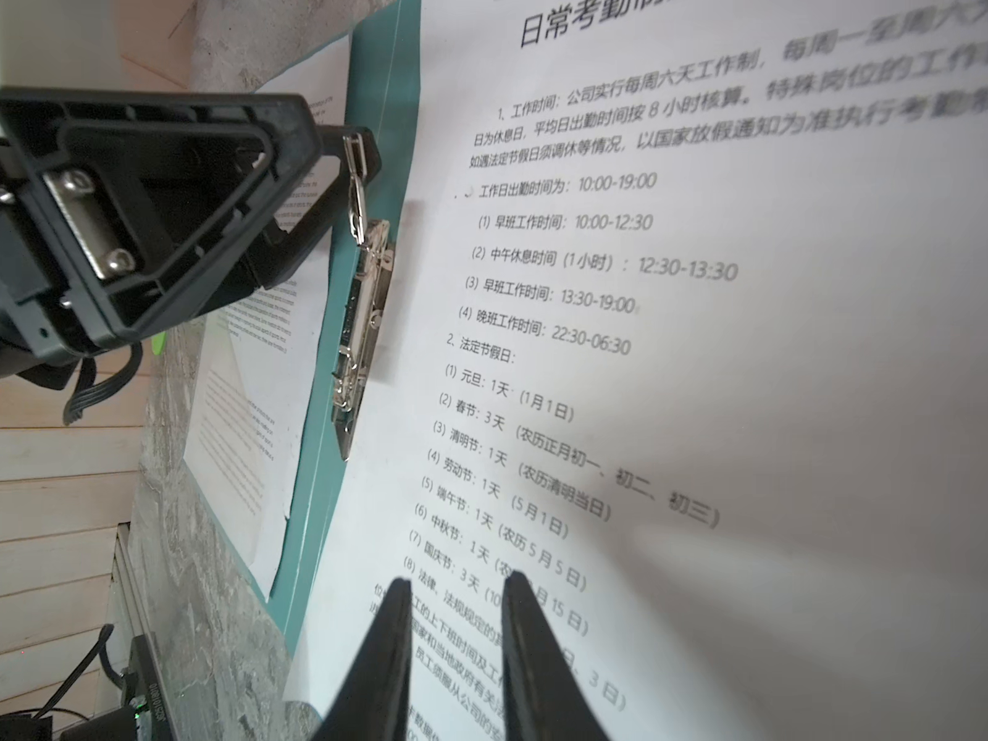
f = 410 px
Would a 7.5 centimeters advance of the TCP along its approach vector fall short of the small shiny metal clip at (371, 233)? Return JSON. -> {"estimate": true}
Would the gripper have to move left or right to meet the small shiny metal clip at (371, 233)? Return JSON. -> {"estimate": "left"}
